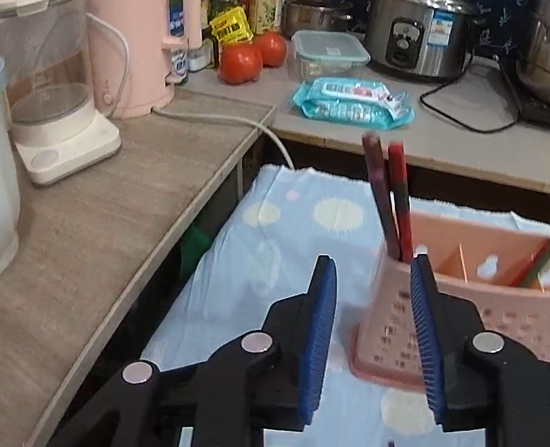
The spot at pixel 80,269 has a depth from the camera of 35.4 cm.
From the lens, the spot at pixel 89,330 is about 30.6 cm away.
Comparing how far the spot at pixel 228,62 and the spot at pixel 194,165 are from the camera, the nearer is the spot at pixel 194,165.
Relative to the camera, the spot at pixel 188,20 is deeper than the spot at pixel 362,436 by 23.2 cm.
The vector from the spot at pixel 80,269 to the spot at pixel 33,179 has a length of 16.0 cm.
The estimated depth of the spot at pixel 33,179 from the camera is 42.7 cm.
